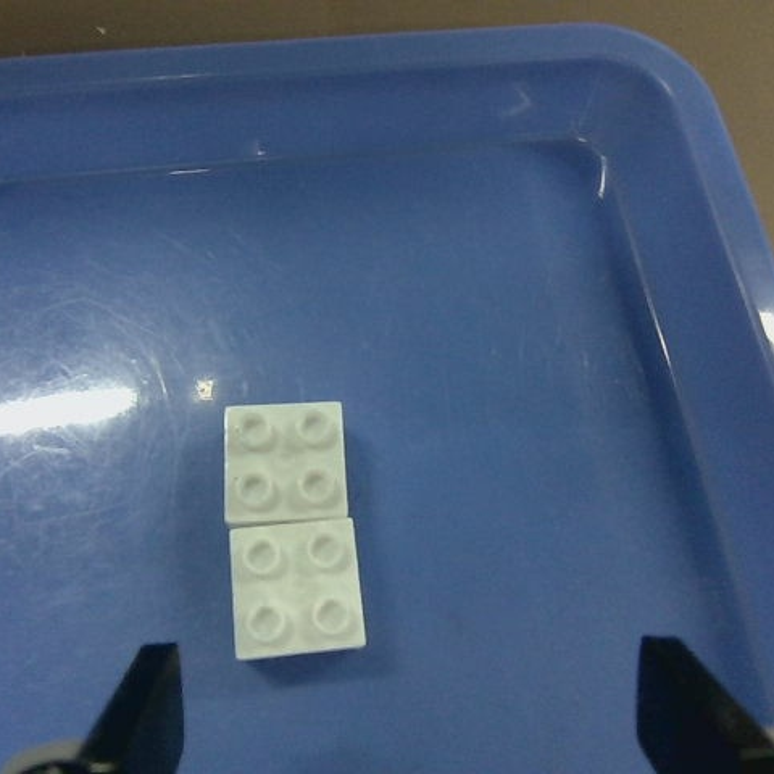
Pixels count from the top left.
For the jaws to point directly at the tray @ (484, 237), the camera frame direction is up.
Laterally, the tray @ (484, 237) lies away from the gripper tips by 0.032 meters right.
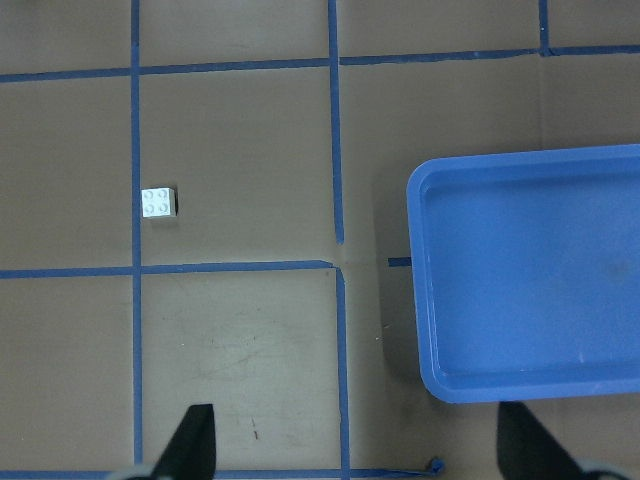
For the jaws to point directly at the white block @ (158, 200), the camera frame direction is up.
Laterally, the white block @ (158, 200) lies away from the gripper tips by 0.208 meters left.
